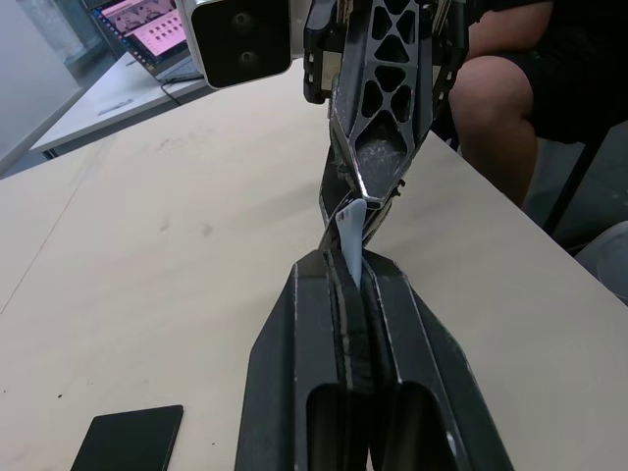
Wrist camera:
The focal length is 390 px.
How much farther from the camera is the surface at 99,425 than the surface at 379,98?
Answer:
About 9.4 cm.
Calculate the distance from the surface at 199,215 to the strap located at 350,235.
Answer:
Close to 27.8 cm.
What distance is the strap located at 350,235 from the camera at?
Answer:
About 8.0 cm.
